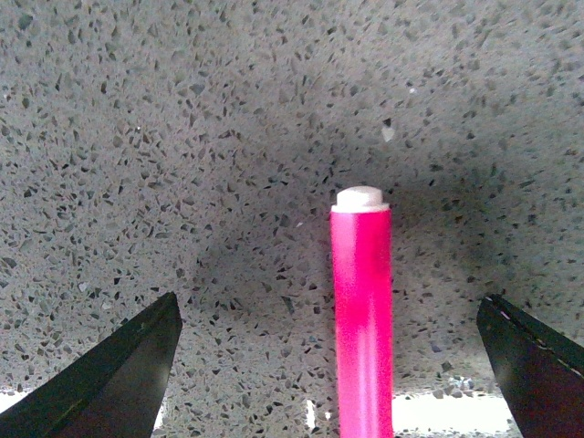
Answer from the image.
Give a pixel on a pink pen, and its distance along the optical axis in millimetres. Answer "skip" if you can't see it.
(362, 309), 92 millimetres
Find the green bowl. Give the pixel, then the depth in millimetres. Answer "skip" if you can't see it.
skip
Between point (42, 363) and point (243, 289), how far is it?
approximately 69 millimetres
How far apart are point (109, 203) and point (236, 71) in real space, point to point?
approximately 53 millimetres
